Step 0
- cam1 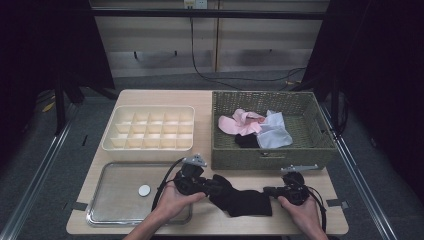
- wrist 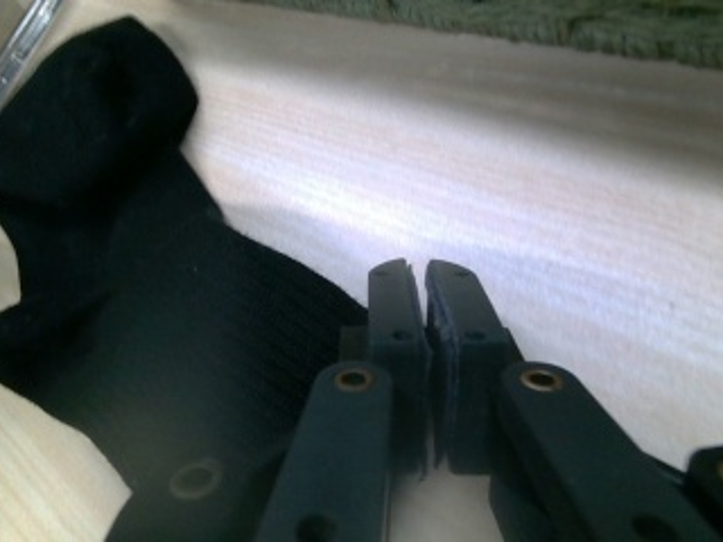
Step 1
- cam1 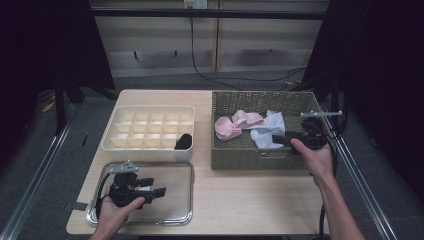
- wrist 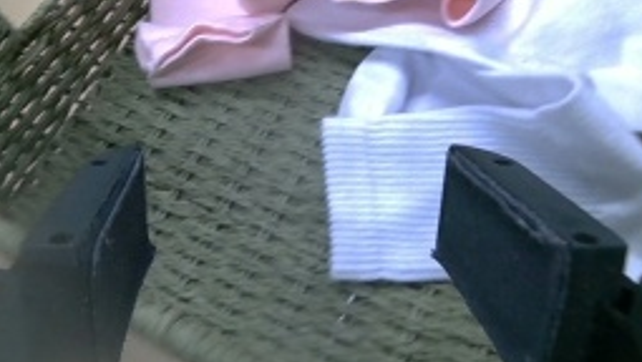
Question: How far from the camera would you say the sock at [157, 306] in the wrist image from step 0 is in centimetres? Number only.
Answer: 13.6

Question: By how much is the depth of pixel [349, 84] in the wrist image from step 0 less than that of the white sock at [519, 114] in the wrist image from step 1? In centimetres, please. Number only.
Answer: 6.1

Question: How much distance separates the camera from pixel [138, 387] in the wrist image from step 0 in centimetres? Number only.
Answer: 12.4

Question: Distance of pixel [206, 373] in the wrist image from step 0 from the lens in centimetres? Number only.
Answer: 11.4

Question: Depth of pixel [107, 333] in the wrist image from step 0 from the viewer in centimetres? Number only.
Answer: 14.3

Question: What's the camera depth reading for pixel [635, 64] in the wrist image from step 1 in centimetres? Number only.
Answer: 23.7

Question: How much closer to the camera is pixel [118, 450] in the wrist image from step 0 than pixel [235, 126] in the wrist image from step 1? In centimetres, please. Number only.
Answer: 15.8

